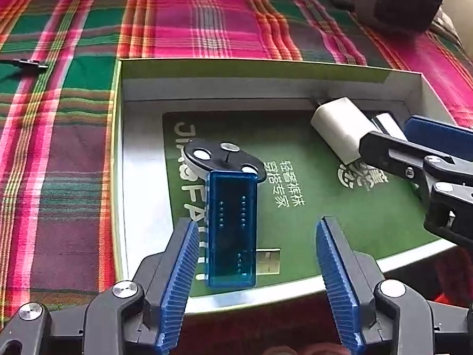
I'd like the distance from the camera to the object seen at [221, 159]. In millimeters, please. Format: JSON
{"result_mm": 173}
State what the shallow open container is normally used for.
It is normally used for holding or storing items.
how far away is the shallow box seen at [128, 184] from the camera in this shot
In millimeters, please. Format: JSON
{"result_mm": 170}
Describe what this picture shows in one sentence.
Black and blue gripper fingers reach toward a shallow green and white box holding a translucent blue device, a white object and other small items, on a plaid cloth.
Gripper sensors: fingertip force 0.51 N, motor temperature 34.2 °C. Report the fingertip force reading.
The fingertip force is 0.51 N.
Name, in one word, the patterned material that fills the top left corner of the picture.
Cloth
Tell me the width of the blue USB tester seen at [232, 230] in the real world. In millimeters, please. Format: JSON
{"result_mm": 22}
